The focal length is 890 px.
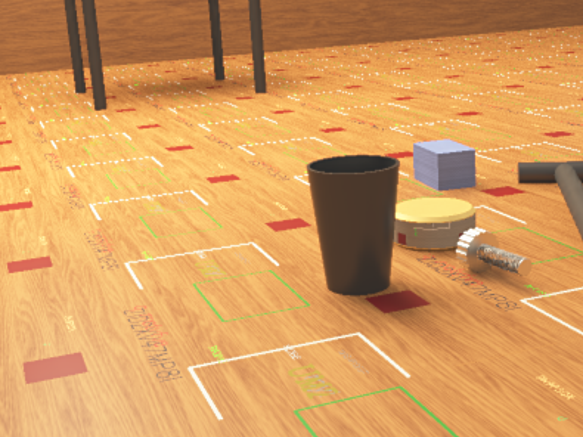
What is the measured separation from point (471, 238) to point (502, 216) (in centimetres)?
20.1

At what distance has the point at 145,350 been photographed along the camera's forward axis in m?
0.672

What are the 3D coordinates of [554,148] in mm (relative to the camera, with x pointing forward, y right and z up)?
(1304, 387, 103)

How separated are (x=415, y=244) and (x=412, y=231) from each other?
1.3 cm

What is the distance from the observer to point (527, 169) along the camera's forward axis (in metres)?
1.089

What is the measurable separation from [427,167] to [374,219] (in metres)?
0.405

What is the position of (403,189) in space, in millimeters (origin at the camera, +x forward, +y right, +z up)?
(1114, 141, 36)

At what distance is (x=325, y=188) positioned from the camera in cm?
73.0

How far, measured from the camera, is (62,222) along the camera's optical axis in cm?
106.3

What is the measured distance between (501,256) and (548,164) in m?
0.370

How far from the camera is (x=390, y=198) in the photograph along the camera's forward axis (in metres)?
0.738

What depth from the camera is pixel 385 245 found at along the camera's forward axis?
2.462 feet

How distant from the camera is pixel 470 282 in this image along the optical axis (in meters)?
0.769

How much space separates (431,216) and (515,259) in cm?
12.8

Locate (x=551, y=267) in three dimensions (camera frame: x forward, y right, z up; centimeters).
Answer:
(79.2, 23.2, -4.4)

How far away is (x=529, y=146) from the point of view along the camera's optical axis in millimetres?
1326

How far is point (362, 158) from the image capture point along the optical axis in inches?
31.05
